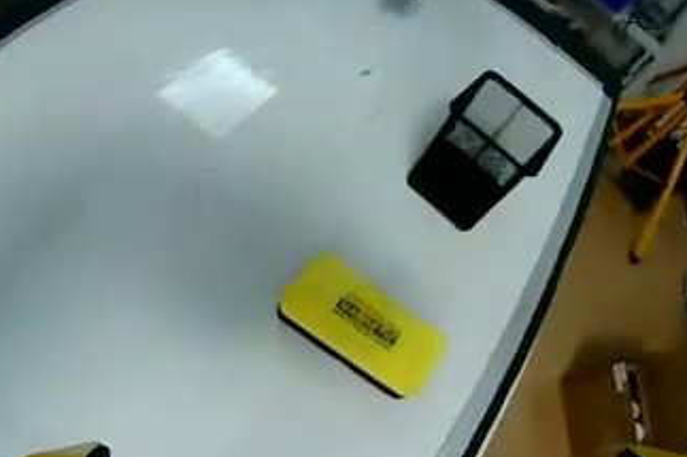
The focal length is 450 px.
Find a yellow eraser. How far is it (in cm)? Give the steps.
Pixel: (332, 305)
Opposite edges: (297, 279), (431, 374)
Size in the image = sqrt((431 - 297)^2 + (374 - 279)^2) = 164 px
Real size: about 10.9 cm
Distance from the camera = focal length * real size / size in the image = 450 * 10.9 / 164 = 29.9 cm
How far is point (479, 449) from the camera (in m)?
0.311
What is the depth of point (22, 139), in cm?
29.1
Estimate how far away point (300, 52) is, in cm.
41.3
